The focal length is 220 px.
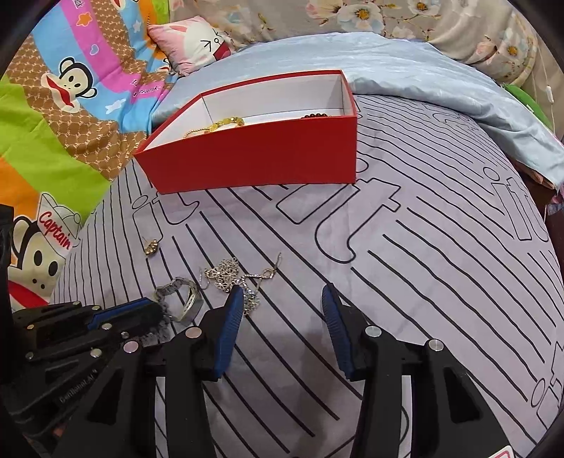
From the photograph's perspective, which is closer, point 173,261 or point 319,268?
point 319,268

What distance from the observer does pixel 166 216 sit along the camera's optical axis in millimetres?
213

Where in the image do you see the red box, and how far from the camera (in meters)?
(254, 158), 0.179 meters

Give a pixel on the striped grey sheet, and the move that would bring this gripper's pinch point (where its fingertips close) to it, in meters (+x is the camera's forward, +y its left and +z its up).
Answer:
(423, 264), offset (0.003, -0.099, 0.017)

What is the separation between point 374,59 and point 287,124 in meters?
0.514

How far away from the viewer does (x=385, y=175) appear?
0.609 feet

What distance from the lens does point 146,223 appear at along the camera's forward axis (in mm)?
215

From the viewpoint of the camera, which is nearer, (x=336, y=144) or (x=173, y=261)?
(x=336, y=144)

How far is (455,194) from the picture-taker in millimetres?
157

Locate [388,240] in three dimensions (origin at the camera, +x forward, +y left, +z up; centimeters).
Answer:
(14.9, -7.9, -0.2)

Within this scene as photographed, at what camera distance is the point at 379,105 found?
27.7cm

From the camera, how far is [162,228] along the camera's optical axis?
0.672 feet

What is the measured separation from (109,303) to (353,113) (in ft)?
0.932

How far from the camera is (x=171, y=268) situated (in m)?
0.174

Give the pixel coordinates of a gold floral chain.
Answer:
(225,271)

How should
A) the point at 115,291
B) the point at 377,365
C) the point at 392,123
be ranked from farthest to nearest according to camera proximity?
the point at 392,123 → the point at 115,291 → the point at 377,365

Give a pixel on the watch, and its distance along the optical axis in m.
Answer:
[183, 296], 0.157 m

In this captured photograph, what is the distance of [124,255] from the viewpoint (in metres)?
0.195

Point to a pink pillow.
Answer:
[190, 42]

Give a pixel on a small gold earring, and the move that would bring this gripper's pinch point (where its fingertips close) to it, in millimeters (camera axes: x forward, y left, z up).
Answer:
[152, 246], offset (59, 131, 27)

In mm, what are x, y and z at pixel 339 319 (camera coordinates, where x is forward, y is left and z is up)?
(88, -25, -36)

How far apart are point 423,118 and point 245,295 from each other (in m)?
0.336

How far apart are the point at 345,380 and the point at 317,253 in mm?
90
